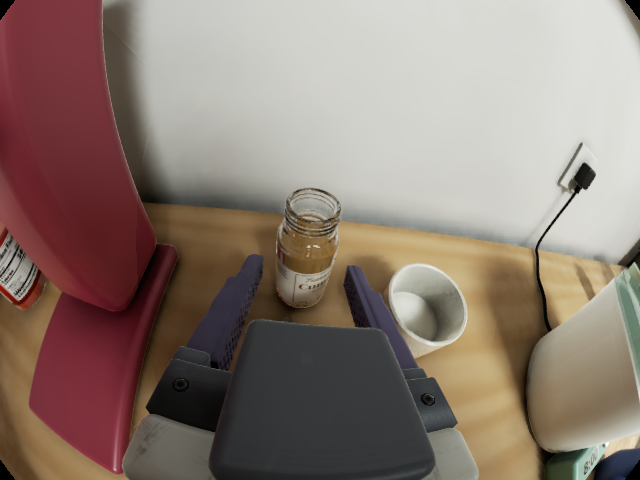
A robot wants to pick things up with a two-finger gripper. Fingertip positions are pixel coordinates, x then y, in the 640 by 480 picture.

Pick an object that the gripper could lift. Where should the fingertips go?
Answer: [[261, 234], [354, 250]]

